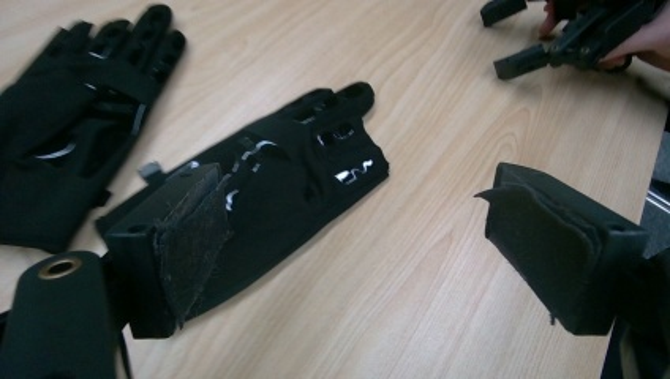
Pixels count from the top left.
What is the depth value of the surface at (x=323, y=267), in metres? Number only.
0.220
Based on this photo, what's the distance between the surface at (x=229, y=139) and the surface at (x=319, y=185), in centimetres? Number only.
7.3
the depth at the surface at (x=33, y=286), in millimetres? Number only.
62
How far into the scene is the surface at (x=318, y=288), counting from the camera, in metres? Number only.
0.214
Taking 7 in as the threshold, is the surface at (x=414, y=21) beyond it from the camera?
yes
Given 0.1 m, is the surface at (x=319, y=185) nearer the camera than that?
no
